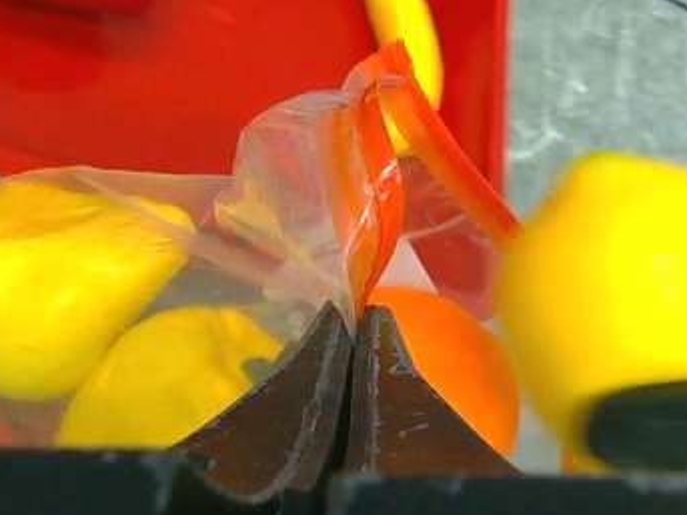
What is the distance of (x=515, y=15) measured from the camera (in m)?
0.622

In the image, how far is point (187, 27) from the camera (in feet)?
1.444

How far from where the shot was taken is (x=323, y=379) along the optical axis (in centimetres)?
10.3

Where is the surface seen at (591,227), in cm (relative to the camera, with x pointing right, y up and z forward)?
(5.3, 0.6, 16.4)

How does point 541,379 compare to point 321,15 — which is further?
point 321,15

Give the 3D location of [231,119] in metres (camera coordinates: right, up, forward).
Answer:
(-0.062, 0.078, 0.443)

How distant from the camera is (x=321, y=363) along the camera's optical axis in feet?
0.360

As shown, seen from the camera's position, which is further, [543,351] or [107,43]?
[107,43]

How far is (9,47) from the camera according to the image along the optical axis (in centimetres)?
38.2

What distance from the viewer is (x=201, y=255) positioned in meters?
0.274

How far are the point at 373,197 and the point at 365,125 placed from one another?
0.018 metres

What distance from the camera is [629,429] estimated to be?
155mm

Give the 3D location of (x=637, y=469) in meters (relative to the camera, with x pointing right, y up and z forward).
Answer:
(0.060, -0.043, 0.158)

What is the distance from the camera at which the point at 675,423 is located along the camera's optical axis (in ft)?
0.494

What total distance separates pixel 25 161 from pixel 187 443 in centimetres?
25.1

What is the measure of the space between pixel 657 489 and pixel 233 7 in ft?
1.519

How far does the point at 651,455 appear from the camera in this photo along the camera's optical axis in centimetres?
15.5

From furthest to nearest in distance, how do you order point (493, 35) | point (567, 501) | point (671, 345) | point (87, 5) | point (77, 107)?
point (493, 35), point (77, 107), point (87, 5), point (671, 345), point (567, 501)

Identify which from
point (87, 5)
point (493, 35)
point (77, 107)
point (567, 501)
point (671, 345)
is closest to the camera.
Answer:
point (567, 501)

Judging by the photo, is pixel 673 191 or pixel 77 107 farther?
pixel 77 107

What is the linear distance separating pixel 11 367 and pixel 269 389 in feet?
0.646

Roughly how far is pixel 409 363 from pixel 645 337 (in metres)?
0.067

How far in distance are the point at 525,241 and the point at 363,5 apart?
1.253 feet
